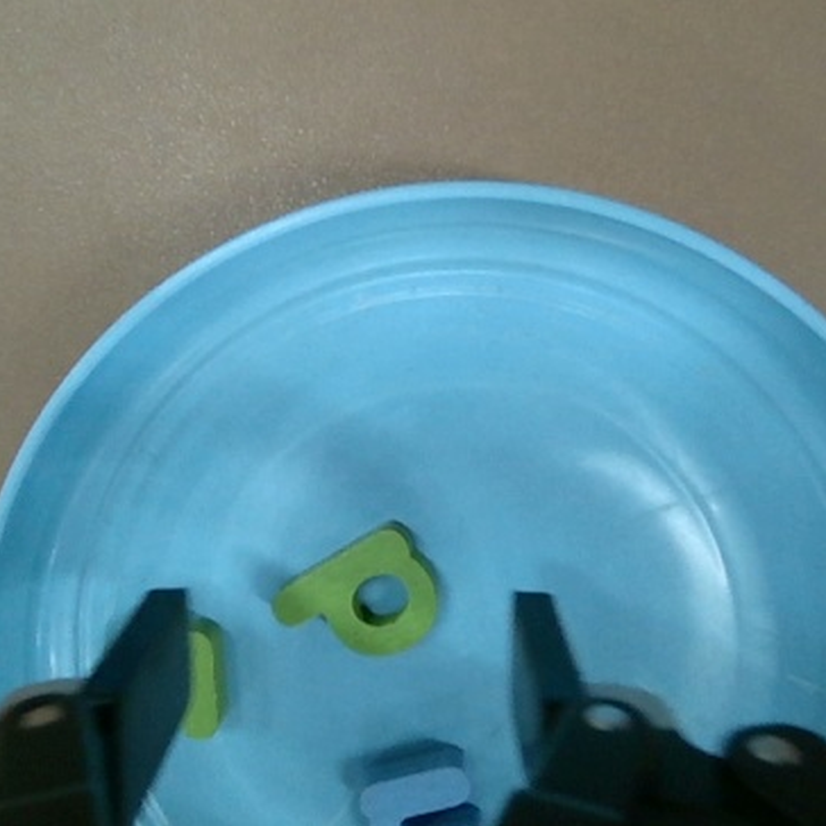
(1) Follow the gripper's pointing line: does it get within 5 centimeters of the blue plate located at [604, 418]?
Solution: No
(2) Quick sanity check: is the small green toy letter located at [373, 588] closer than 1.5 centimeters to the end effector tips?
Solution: No
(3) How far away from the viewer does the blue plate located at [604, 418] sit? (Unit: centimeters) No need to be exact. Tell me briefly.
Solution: 19 centimeters, roughly.
